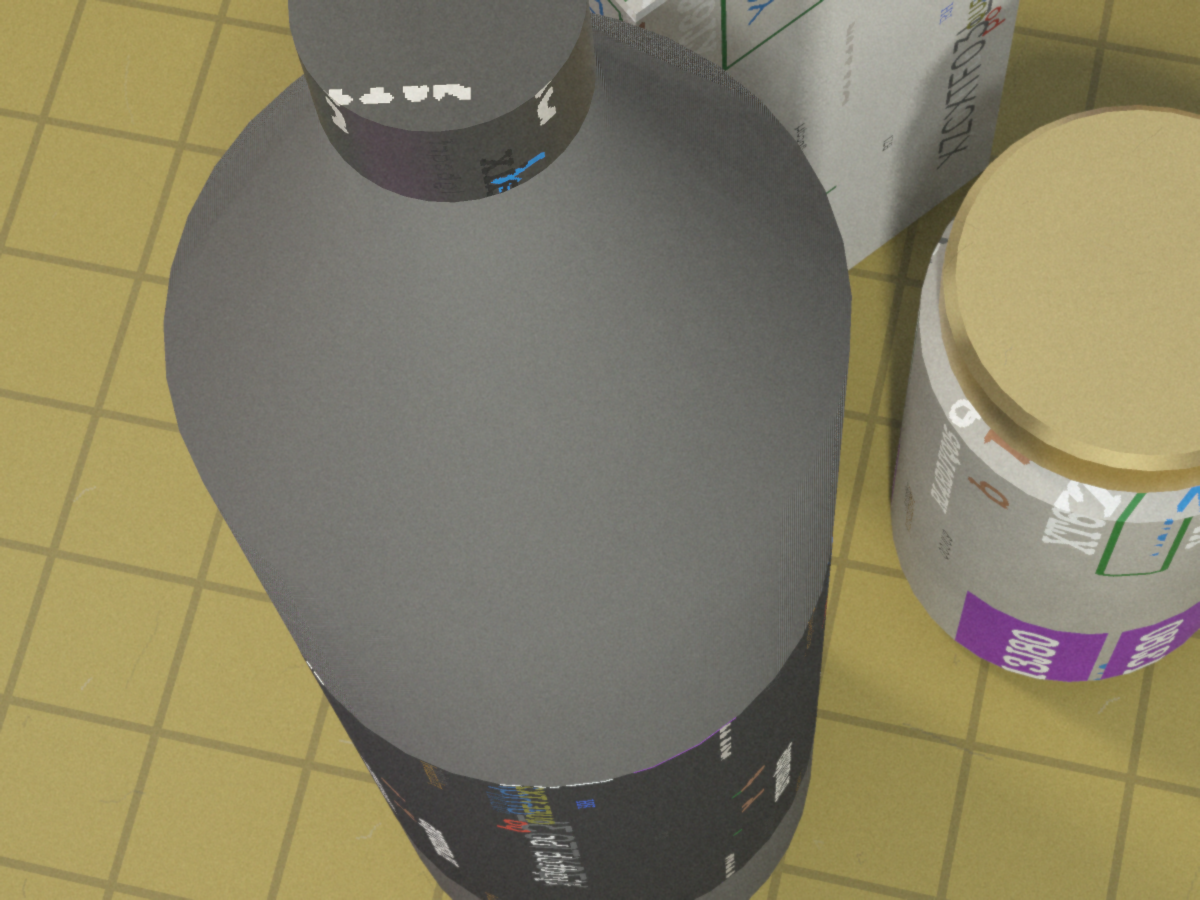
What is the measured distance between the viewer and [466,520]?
0.309 m

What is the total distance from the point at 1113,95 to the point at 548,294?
0.342 meters

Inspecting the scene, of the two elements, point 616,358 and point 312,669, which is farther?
point 312,669

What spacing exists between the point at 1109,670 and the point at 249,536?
0.863 ft

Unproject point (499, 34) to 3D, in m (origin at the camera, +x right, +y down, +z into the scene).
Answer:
(-0.010, -0.041, 0.262)

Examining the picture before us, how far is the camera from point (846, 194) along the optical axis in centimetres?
55.0

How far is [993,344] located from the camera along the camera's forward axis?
0.444m

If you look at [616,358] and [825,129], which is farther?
[825,129]

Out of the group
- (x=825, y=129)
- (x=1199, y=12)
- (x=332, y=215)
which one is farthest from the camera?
(x=1199, y=12)

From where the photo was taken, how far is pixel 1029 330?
0.444 metres

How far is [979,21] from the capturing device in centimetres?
52.1

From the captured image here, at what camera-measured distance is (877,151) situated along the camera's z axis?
0.542m

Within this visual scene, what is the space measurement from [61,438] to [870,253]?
18.4 cm

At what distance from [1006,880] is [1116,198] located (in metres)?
0.158

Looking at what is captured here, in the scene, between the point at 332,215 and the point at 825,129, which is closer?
the point at 332,215

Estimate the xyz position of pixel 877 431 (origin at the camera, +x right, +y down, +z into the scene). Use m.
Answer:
(0.060, -0.004, 0.576)

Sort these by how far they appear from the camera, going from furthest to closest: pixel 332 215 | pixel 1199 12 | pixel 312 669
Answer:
pixel 1199 12 → pixel 312 669 → pixel 332 215

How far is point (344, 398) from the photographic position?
0.302 meters

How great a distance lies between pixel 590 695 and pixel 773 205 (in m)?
0.072

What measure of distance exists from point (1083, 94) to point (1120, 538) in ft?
0.564

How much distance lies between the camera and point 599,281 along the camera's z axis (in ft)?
0.954

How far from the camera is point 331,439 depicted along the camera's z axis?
12.10 inches

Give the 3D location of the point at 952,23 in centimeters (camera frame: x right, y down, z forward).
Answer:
(6.8, -8.3, 51.3)
